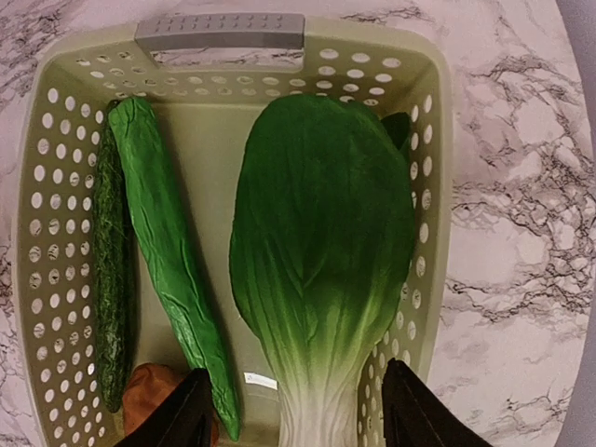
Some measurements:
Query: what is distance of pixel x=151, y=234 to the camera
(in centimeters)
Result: 17.5 centimeters
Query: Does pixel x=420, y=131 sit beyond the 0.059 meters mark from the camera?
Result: yes
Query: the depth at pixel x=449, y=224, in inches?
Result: 4.8 inches
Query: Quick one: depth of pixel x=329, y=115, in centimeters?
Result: 12.7 centimeters
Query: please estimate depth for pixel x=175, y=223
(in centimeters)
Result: 18.2 centimeters
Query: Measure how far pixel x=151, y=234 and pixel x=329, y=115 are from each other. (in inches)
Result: 4.7 inches
